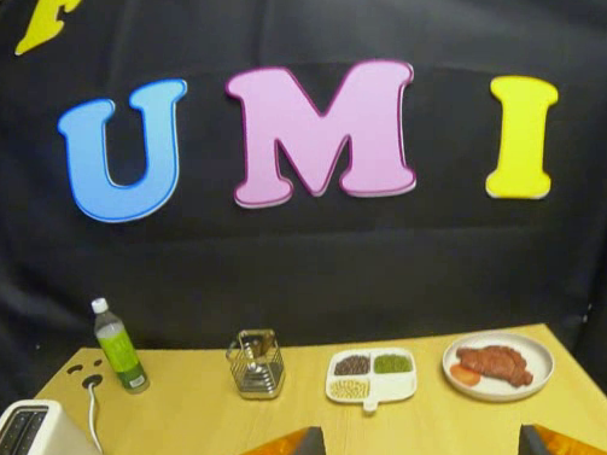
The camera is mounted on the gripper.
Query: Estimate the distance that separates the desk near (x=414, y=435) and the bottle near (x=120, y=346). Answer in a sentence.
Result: The vector from the desk near (x=414, y=435) to the bottle near (x=120, y=346) has a length of 54.7 centimeters.
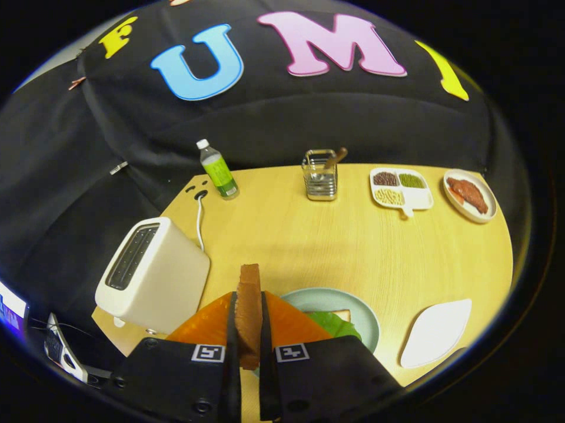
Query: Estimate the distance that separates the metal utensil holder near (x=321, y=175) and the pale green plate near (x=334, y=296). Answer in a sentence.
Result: The vector from the metal utensil holder near (x=321, y=175) to the pale green plate near (x=334, y=296) has a length of 28.1 centimeters.
